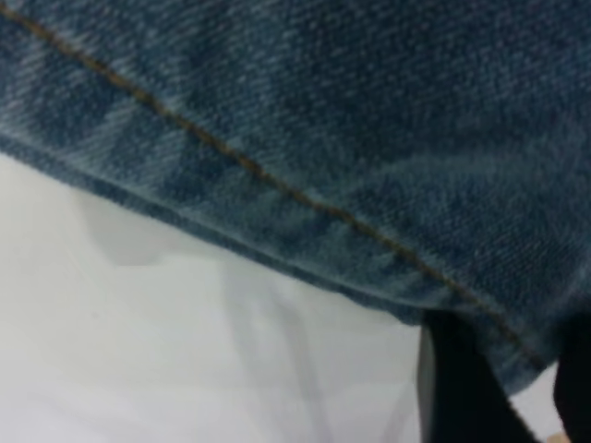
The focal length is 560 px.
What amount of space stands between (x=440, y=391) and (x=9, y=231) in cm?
9.0

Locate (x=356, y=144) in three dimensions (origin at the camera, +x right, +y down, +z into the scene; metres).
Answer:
(0.008, -0.012, 0.081)

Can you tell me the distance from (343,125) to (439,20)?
0.018 metres

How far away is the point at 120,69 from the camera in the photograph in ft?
0.238

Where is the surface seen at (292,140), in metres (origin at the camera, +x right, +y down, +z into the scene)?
(-0.001, -0.012, 0.079)

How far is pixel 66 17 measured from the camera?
0.223 ft

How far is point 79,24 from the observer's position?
0.225ft

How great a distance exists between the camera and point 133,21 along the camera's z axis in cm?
6.9

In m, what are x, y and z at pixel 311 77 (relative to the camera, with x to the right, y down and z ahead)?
(0.001, -0.020, 0.074)

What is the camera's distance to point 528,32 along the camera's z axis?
0.236ft

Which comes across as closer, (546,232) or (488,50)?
(488,50)

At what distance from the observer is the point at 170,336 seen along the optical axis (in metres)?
0.147

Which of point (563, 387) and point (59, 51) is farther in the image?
point (563, 387)

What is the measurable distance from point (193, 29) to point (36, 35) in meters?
0.019

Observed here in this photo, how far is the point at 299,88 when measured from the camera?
0.244ft

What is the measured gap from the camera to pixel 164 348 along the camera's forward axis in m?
0.150

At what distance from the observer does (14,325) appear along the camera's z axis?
0.141 m

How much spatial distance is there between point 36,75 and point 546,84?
0.067 m

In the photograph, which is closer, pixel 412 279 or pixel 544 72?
pixel 544 72

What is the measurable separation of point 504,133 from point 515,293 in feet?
0.114
